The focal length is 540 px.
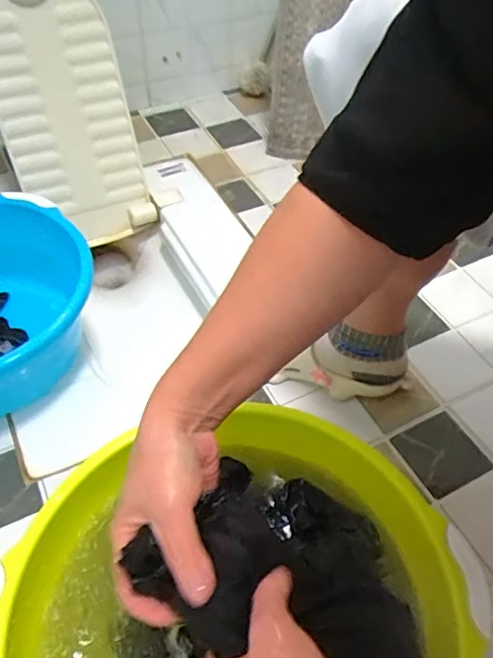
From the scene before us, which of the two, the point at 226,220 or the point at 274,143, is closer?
the point at 226,220

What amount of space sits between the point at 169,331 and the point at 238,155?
15.28 inches

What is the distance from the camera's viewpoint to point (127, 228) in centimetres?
104.1

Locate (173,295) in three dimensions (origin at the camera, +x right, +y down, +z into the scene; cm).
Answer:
(-14.4, -6.5, 107.5)

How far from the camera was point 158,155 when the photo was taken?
121.3cm

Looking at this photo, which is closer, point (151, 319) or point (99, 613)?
point (99, 613)

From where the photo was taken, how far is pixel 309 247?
1.111 ft

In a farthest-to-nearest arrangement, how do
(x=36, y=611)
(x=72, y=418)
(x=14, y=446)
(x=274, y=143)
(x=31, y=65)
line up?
1. (x=274, y=143)
2. (x=31, y=65)
3. (x=72, y=418)
4. (x=14, y=446)
5. (x=36, y=611)

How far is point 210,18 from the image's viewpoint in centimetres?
123.5

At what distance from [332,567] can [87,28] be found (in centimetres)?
92.0

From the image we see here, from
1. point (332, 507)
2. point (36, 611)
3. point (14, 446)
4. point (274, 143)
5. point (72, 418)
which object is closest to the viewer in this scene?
point (36, 611)

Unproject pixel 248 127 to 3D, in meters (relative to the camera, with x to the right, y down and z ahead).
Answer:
(0.005, -0.453, 1.222)

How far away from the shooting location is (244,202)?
1.036 meters

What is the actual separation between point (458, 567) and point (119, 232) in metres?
0.823

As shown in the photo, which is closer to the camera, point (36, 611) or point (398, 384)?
point (36, 611)

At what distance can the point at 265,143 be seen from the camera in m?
1.139

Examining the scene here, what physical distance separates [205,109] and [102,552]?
108.7 centimetres

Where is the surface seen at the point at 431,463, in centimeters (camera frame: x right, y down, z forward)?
(22.8, 16.6, 65.8)

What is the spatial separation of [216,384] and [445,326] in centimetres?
55.2

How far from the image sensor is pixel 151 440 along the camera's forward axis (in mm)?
358

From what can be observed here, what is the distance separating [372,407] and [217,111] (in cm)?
91.1

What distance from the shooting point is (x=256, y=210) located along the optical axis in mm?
1009

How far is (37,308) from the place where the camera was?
0.835m
